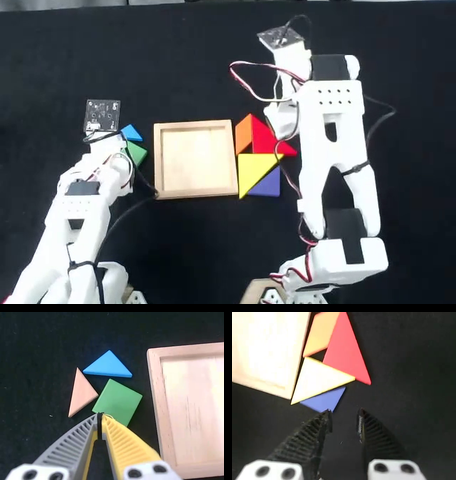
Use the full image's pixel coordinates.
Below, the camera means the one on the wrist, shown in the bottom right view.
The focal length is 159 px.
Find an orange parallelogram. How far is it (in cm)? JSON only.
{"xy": [321, 333], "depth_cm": 19.4}
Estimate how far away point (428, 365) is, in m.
0.207
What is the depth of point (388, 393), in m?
0.223
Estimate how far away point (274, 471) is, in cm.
7.3
